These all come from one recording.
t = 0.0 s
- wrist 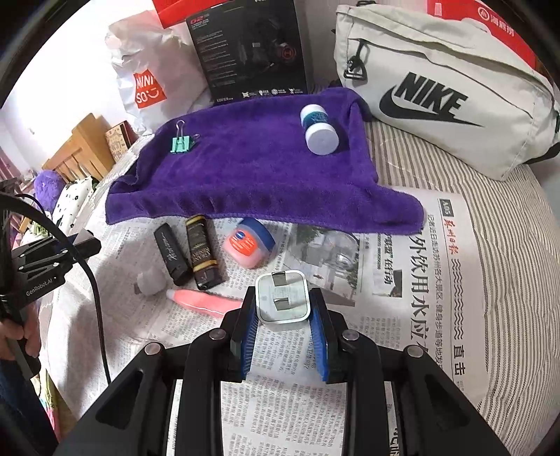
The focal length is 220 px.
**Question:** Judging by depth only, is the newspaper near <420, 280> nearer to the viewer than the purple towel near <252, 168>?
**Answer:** yes

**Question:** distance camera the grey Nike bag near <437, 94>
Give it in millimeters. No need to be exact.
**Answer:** 166 mm

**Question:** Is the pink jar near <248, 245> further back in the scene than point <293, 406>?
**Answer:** yes

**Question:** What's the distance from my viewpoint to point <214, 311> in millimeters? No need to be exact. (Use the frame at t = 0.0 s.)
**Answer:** 149 mm

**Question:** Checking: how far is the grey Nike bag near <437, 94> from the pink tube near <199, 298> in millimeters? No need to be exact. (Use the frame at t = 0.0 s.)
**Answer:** 335 mm

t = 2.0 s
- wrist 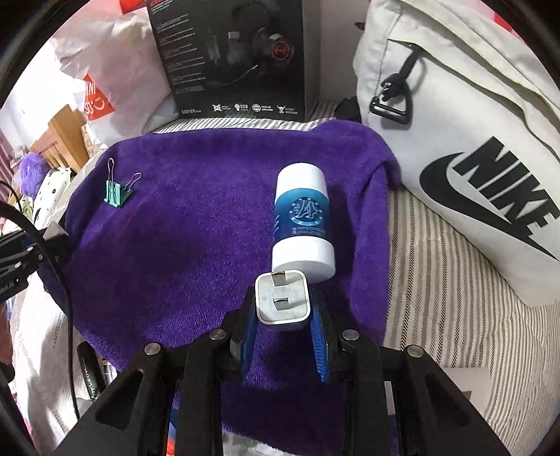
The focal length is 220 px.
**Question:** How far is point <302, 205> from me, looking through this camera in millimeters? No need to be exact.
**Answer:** 123 mm

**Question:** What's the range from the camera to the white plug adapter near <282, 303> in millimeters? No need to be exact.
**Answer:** 104 mm

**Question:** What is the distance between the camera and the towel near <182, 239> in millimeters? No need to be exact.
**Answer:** 159 mm

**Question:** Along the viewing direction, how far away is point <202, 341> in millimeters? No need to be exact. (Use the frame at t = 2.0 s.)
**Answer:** 72 mm

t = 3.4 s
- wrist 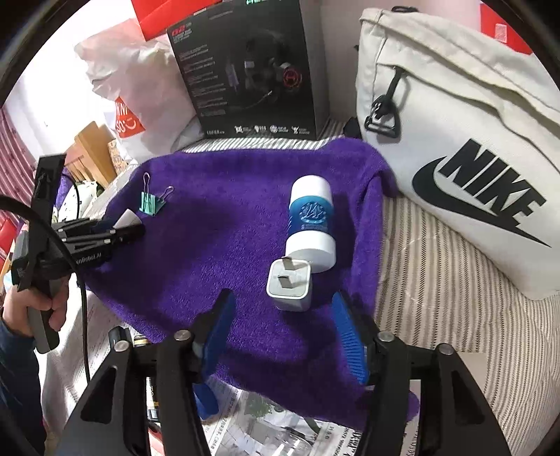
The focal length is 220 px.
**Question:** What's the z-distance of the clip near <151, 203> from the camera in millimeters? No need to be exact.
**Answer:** 238 mm

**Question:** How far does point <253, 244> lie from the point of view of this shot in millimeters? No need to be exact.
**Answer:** 190 mm

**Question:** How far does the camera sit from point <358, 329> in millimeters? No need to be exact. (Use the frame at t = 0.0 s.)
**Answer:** 134 mm

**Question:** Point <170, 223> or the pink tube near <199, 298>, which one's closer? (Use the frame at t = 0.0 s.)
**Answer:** the pink tube near <199, 298>

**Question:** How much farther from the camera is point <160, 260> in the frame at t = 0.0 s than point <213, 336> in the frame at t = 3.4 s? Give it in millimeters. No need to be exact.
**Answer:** 122 mm

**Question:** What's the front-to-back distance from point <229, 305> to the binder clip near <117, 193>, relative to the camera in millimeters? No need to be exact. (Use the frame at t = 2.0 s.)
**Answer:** 50 mm

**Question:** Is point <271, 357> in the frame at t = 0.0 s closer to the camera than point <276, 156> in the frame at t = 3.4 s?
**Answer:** yes

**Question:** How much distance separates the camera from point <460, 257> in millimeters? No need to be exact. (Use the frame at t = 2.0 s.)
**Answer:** 138 mm

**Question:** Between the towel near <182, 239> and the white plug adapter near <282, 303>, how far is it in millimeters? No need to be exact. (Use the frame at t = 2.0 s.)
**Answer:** 103 mm

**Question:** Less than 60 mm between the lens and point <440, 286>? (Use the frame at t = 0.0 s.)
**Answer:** no

